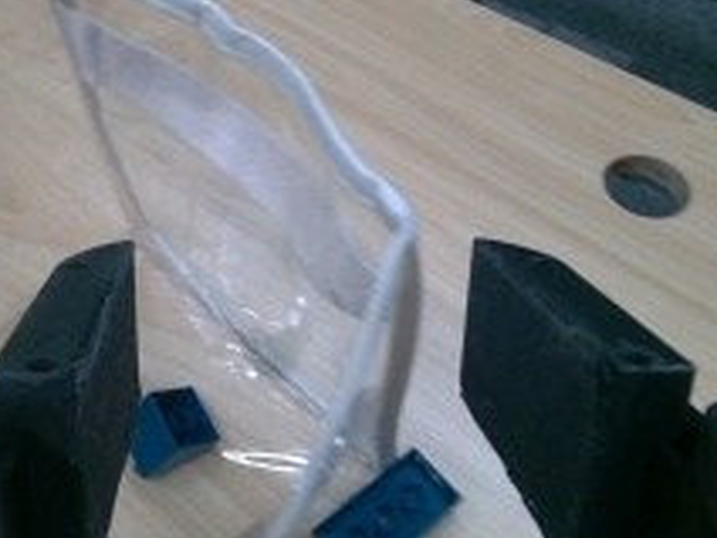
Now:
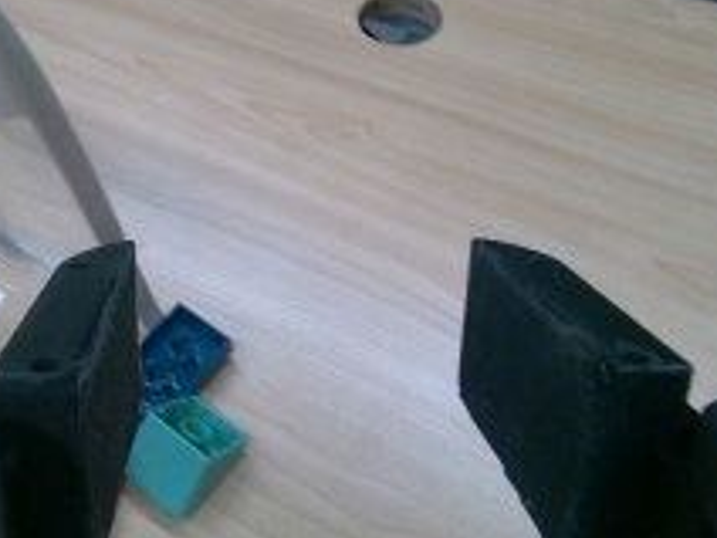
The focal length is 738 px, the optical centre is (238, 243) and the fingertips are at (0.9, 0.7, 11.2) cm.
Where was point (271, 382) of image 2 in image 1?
out of view
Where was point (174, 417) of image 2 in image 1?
out of view
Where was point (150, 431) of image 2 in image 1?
out of view
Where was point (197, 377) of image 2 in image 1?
[419, 523]
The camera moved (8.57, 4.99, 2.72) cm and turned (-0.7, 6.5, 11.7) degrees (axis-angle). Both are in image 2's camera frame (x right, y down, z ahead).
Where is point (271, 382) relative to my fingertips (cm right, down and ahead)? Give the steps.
In image 1: out of view, so can't triangulate
Estimated depth ≈ 31.6 cm
Right of the camera = (x − centre x) × depth / focal length = (271 − 238) × 31.6 / 738 = 1.4 cm
Down from the camera = (y − centre y) × depth / focal length = (382 − 243) × 31.6 / 738 = 6.0 cm
Offset = (right, down, depth) − fingertips = (1.4, 6.0, 31.6) − (0.9, 0.7, 11.2) = (0.5, 5.3, 20.4) cm
Between the fingers? no
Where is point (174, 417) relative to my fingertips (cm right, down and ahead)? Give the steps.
In image 1: out of view, so can't triangulate
Estimated depth ≈ 29.0 cm
Right of the camera = (x − centre x) × depth / focal length = (174 − 238) × 29.0 / 738 = -2.5 cm
Down from the camera = (y − centre y) × depth / focal length = (417 − 243) × 29.0 / 738 = 6.8 cm
Offset = (right, down, depth) − fingertips = (-2.5, 6.8, 29.0) − (0.9, 0.7, 11.2) = (-3.4, 6.1, 17.8) cm
Between the fingers? no
